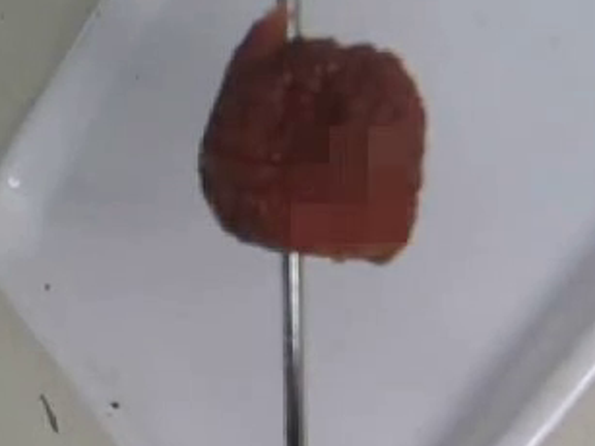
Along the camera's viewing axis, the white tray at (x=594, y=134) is 21.3 centimeters out.
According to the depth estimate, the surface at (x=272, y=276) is 25.0 centimeters from the camera.
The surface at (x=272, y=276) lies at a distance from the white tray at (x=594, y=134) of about 8.7 centimeters.
